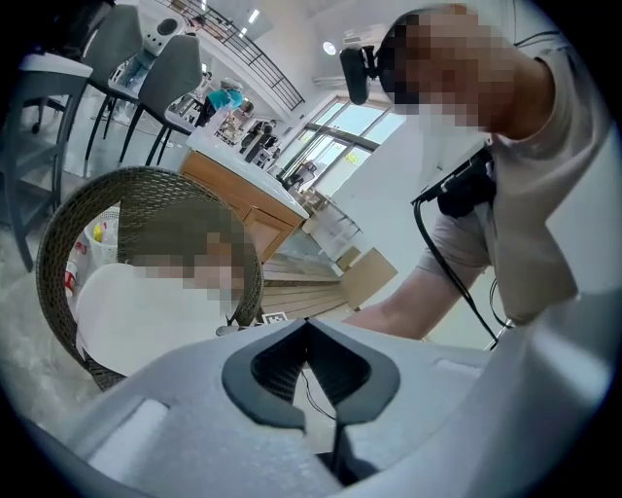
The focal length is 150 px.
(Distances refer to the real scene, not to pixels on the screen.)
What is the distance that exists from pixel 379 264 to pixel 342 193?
1.666 meters

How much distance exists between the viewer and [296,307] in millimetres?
1222

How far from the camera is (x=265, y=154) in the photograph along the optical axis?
4.306 meters

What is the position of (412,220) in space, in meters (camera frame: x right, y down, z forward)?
(1.805, -0.433, 2.176)

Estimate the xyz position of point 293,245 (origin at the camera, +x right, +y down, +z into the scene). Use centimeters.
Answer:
(-17.0, 0.0, 177.0)

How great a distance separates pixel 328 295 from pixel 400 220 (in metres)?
1.780

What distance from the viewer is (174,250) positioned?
361 mm

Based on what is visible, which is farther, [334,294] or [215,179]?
[334,294]

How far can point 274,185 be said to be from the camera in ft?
2.587

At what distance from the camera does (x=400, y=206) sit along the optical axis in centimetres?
231.4

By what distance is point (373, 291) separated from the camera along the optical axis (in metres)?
2.260

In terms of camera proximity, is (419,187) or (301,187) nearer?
(419,187)

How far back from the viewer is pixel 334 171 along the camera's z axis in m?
3.609

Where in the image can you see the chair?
[58,254]

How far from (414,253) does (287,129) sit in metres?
5.850

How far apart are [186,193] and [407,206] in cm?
290.8

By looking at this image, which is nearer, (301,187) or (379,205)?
(379,205)

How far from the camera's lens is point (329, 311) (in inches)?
70.21
